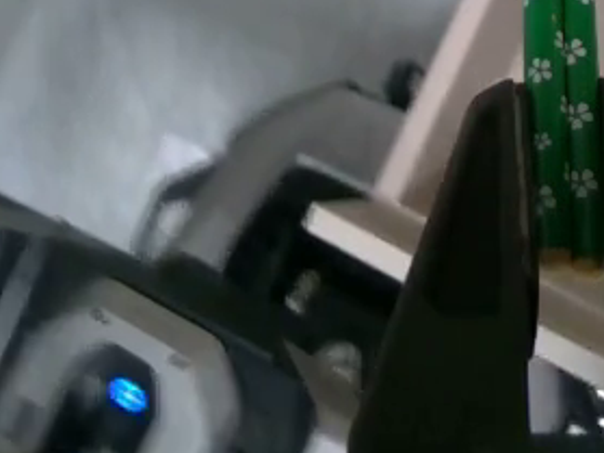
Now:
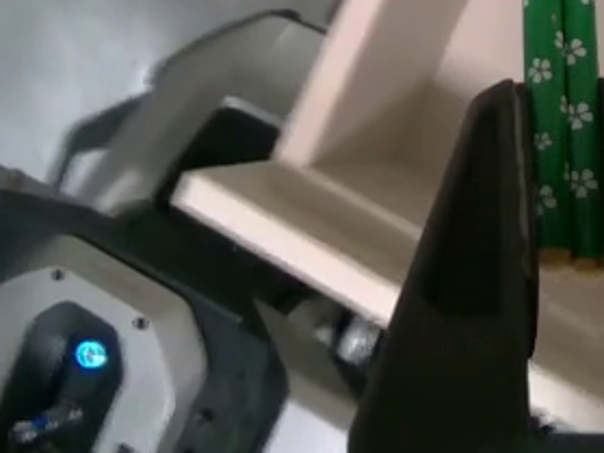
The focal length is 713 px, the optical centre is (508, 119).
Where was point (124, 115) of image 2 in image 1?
[208, 174]
